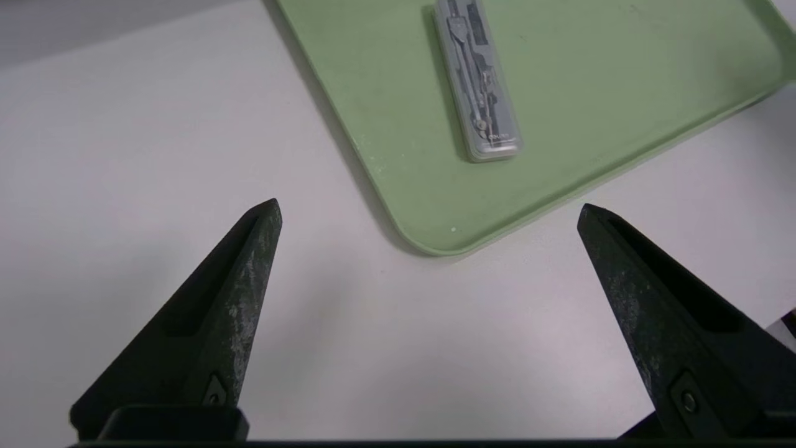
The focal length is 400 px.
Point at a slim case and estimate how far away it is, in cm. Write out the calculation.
Location: (478, 84)
Edge pixels: (450, 84), (501, 71)
Apparent size = √((501 − 450)² + (84 − 71)²) = 53 px
Physical size ≈ 3.7 cm
Distance = focal length × physical size ÷ apparent size = 400 × 3.7 ÷ 53 = 27.9 cm
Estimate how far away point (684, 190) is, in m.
0.290
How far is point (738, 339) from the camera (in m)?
0.071
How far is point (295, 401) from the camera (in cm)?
21.7
